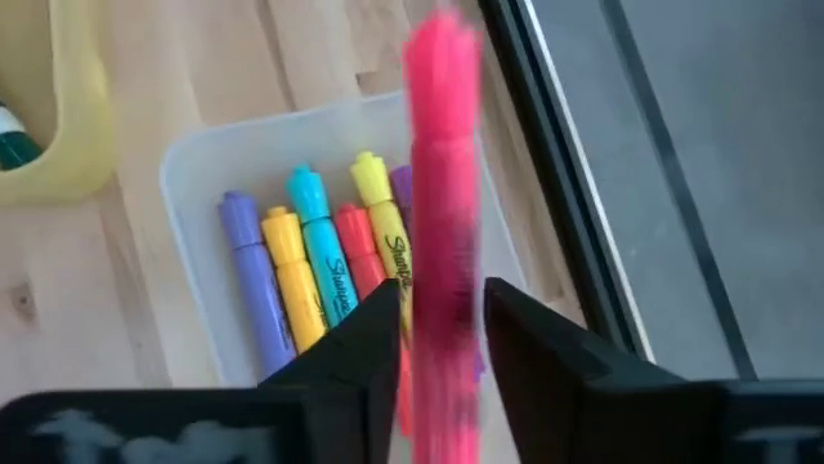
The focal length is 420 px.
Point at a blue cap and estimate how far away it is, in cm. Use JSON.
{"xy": [304, 186], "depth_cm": 21.4}
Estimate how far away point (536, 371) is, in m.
0.07
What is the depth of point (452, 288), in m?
0.10
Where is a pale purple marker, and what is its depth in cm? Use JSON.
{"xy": [238, 206], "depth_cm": 20.6}
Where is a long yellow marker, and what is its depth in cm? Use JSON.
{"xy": [281, 226], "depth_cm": 20.9}
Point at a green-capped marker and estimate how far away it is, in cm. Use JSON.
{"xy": [21, 150], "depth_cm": 18.5}
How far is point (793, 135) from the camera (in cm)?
168.8
